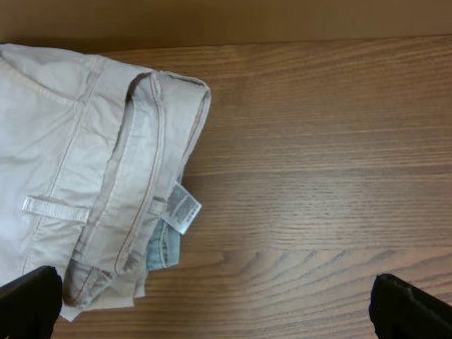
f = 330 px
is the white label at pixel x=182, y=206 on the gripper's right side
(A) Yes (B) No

(B) No

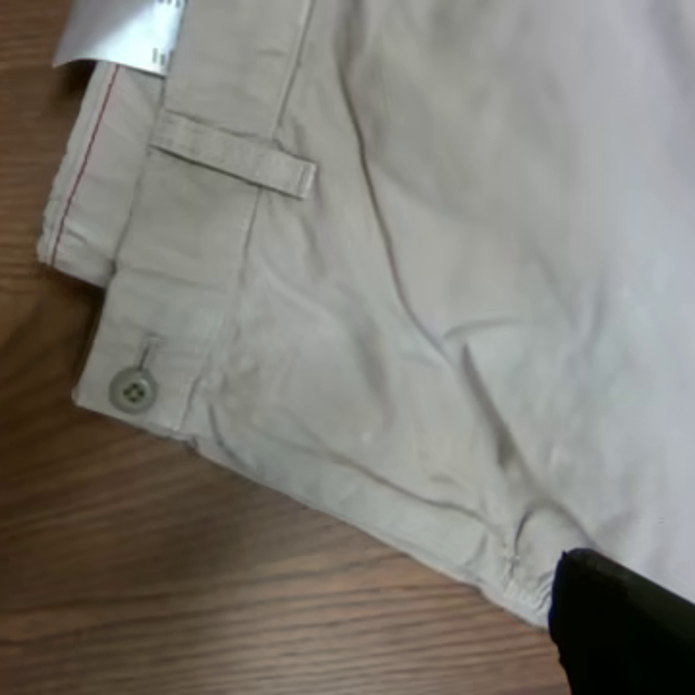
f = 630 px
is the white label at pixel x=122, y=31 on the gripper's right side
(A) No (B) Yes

(A) No

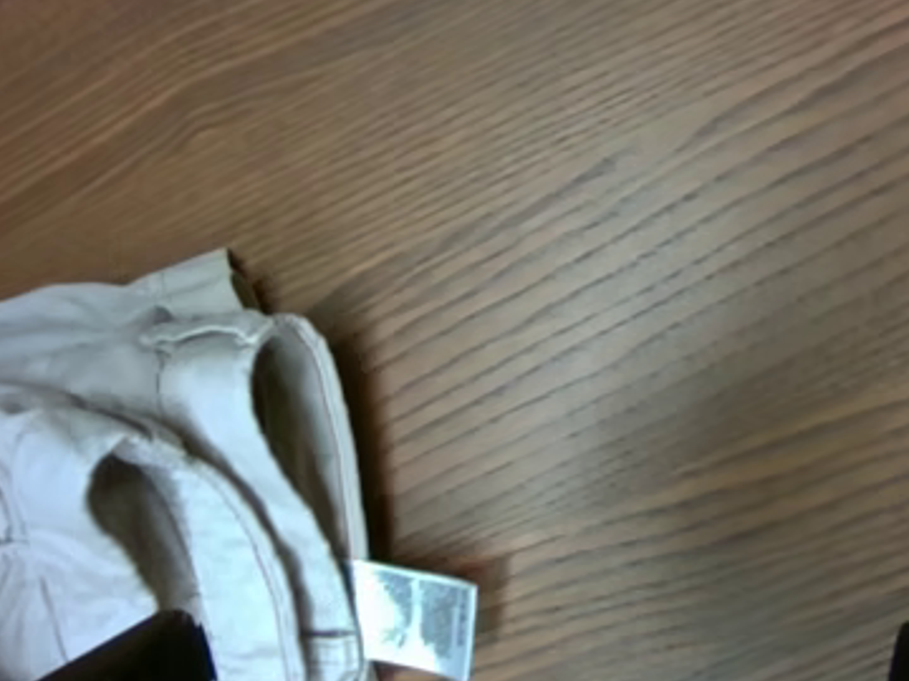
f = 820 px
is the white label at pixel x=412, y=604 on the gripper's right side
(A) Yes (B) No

(B) No

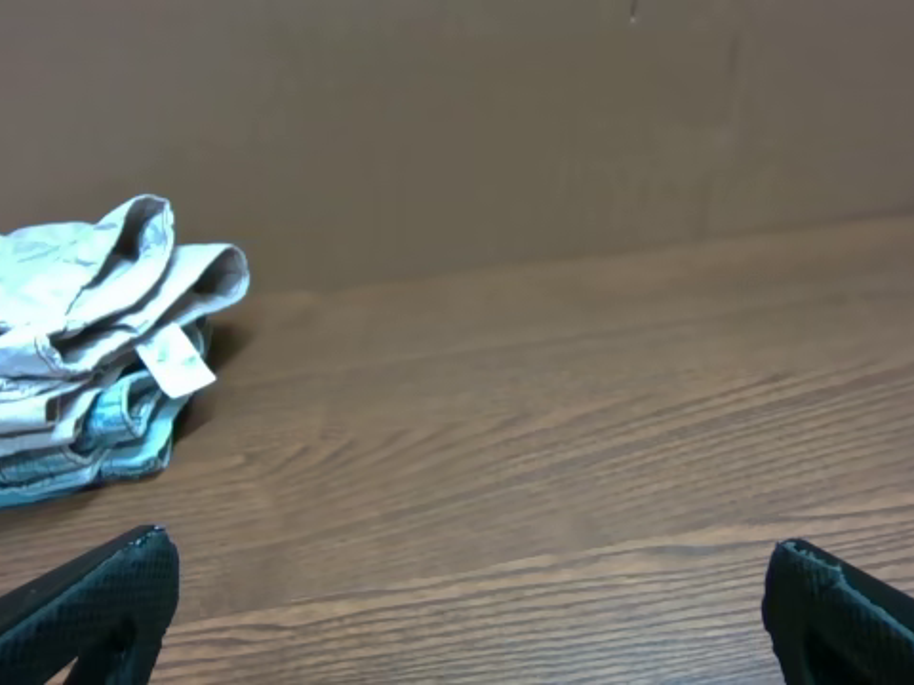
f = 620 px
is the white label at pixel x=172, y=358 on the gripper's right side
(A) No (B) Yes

(A) No

